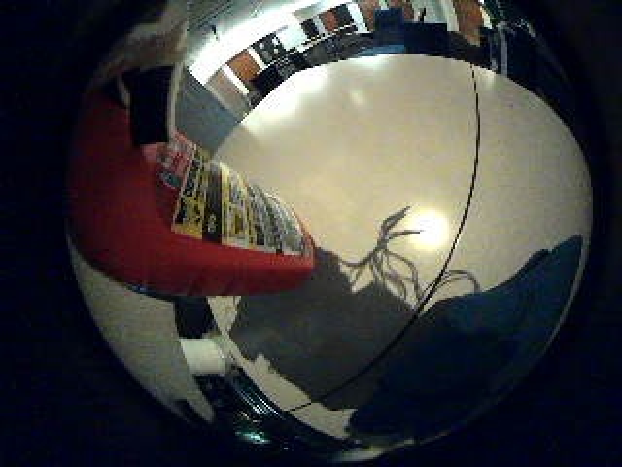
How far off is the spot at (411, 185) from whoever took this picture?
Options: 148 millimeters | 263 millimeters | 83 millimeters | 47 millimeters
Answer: 148 millimeters
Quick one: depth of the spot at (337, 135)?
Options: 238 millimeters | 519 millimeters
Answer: 238 millimeters
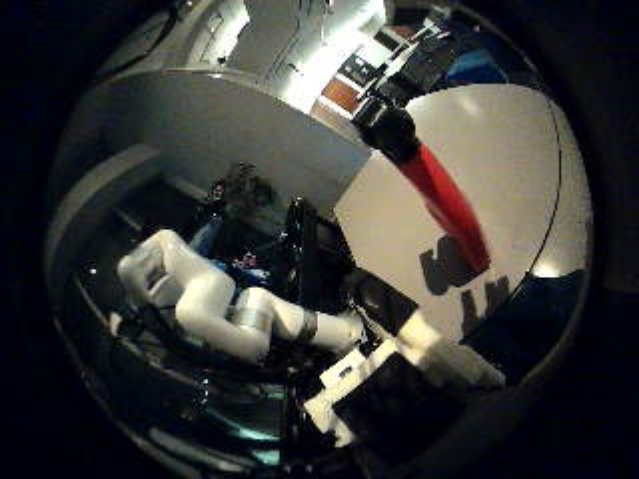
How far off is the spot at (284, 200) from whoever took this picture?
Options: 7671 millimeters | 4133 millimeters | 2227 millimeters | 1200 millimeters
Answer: 2227 millimeters
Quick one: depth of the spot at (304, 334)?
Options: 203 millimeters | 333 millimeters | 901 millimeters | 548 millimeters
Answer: 333 millimeters
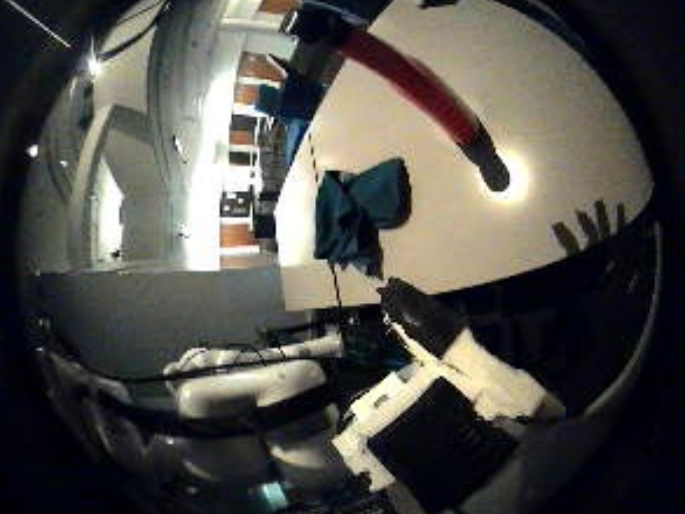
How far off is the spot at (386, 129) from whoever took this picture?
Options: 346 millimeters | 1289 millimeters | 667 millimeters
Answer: 346 millimeters
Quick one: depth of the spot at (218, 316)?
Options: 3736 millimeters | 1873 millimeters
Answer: 1873 millimeters
